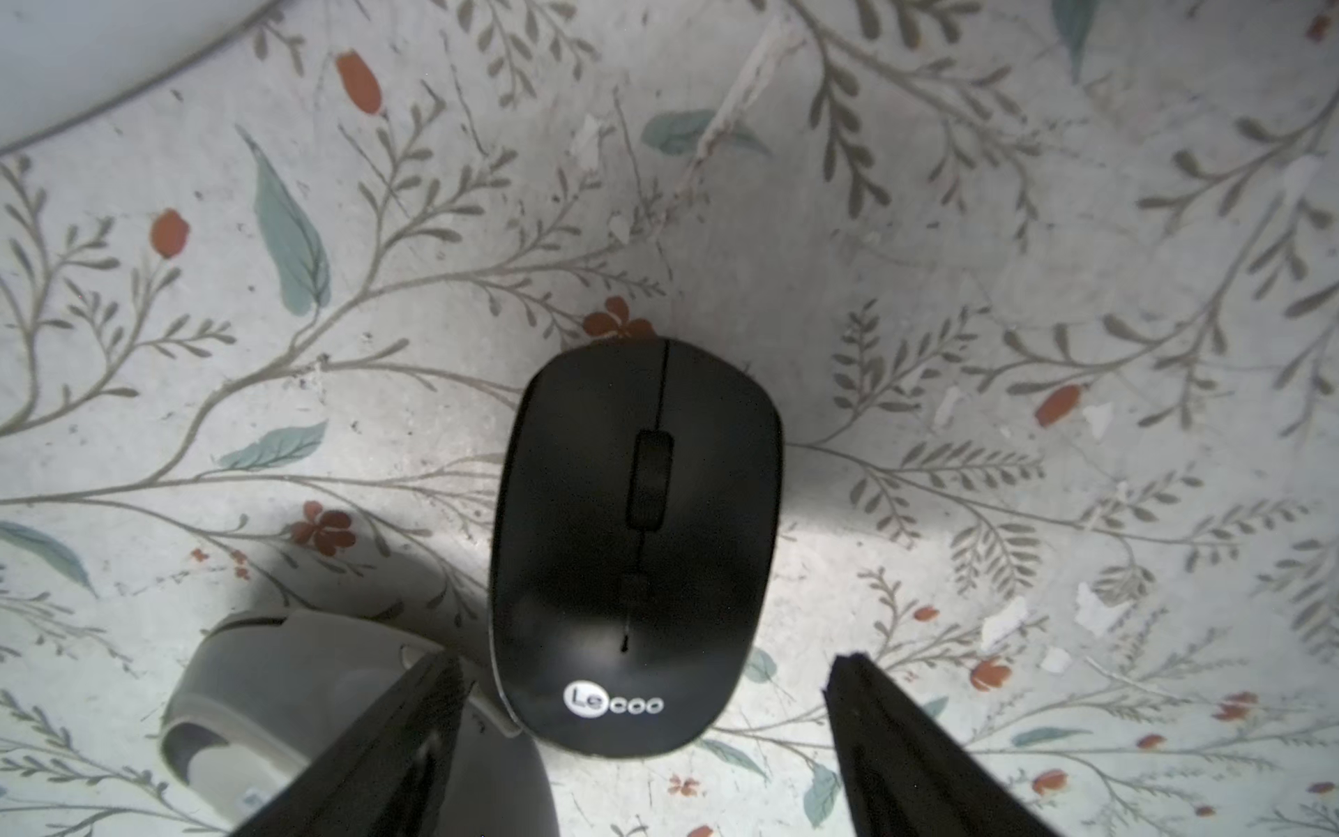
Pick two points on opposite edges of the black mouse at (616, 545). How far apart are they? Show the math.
True span ≈ 5.5 cm
Opposite edges: (493, 528), (771, 567)
Apparent span = √((771 − 493)² + (567 − 528)²) = 281 px
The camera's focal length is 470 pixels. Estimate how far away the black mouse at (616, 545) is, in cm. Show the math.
Distance = focal length × true span ÷ apparent span = 470 × 5.5 ÷ 281 = 9.2 cm
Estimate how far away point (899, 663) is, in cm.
13.7
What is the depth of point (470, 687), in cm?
12.2
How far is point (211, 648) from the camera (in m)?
0.108
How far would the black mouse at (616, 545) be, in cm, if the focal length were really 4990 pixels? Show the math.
Distance = focal length × true span ÷ apparent span = 4990 × 5.5 ÷ 281 = 97.7 cm
